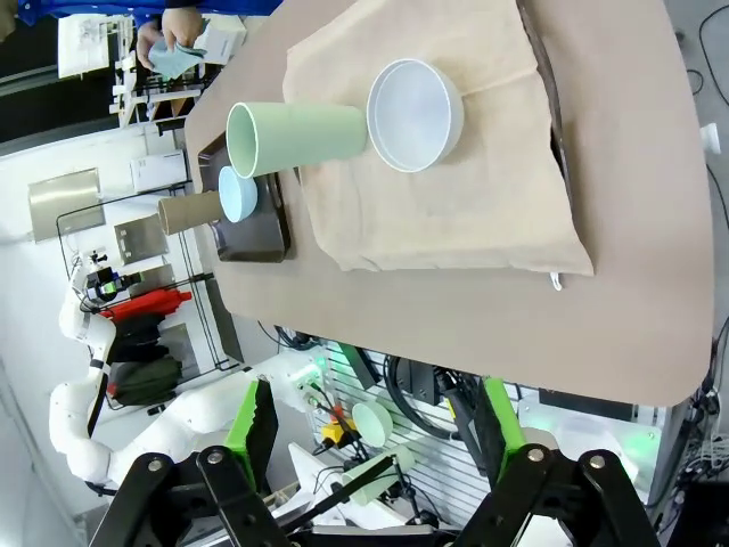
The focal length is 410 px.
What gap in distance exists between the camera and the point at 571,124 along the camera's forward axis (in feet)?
1.029

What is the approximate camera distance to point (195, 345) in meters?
4.424

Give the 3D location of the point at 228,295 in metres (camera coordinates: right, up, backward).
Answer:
(-0.406, -0.039, -1.139)

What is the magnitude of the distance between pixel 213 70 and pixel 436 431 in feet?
10.246

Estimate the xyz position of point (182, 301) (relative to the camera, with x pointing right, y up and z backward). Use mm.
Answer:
(-2032, -211, -4178)

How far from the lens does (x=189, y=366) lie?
4.401 metres

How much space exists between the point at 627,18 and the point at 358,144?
1.141 ft

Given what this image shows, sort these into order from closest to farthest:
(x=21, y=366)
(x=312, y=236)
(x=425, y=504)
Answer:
(x=312, y=236) → (x=425, y=504) → (x=21, y=366)

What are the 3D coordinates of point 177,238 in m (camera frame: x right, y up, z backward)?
(-2.159, 0.483, -4.273)

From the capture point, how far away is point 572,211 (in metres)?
0.339

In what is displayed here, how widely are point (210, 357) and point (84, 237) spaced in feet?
6.541

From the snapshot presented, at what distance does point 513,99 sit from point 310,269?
1.569 feet

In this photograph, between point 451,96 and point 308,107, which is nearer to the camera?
point 451,96

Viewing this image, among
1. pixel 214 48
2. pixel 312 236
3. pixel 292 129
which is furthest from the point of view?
pixel 214 48

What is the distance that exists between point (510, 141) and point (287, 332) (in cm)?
91.7

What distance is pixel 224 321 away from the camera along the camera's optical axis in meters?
4.362

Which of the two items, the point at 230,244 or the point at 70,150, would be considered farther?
the point at 70,150

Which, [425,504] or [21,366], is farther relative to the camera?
[21,366]

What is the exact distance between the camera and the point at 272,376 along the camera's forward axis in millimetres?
1063

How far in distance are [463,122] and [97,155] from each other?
4619 millimetres

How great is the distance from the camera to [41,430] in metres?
3.478

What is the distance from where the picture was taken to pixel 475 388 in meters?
0.700

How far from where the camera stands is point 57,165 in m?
3.402
